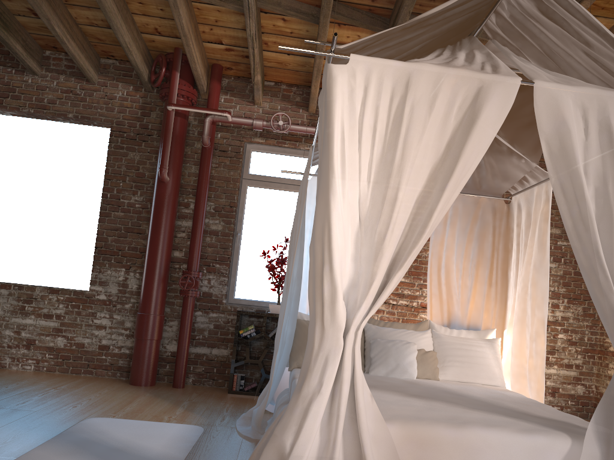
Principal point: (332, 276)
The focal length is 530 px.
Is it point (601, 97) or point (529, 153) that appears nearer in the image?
point (601, 97)

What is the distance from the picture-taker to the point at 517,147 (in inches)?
153

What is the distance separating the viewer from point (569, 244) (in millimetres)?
6063

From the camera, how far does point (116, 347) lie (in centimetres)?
554

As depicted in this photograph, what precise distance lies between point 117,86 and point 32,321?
2.63m

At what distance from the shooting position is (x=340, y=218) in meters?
2.24

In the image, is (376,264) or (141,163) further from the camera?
(141,163)

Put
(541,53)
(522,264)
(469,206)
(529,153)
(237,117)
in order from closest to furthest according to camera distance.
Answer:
1. (541,53)
2. (529,153)
3. (522,264)
4. (469,206)
5. (237,117)

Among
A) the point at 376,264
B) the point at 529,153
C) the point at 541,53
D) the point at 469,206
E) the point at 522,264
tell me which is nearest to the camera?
the point at 376,264

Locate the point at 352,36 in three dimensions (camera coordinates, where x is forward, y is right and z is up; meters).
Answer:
(4.78, 0.17, 2.16)

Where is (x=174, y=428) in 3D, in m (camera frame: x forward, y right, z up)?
(3.76, -1.13, -1.09)

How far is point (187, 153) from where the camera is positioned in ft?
18.7

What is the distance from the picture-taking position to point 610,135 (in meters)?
2.39

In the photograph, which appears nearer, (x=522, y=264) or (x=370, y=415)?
(x=370, y=415)

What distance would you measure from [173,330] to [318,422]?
12.5 ft

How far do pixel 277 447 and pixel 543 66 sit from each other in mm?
2461

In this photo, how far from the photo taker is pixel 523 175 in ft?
13.6

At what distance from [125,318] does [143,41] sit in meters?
2.80

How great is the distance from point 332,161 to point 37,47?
4849 mm

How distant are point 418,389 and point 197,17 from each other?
148 inches

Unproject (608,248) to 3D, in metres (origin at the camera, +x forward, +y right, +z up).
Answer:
(2.43, 1.27, 0.12)

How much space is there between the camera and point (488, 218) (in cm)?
466

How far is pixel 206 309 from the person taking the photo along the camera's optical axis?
18.5 ft
